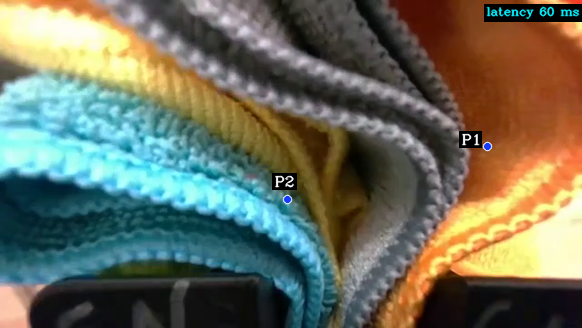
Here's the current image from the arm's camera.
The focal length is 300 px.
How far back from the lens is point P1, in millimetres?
81
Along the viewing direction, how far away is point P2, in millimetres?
70
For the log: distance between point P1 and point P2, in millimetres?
58
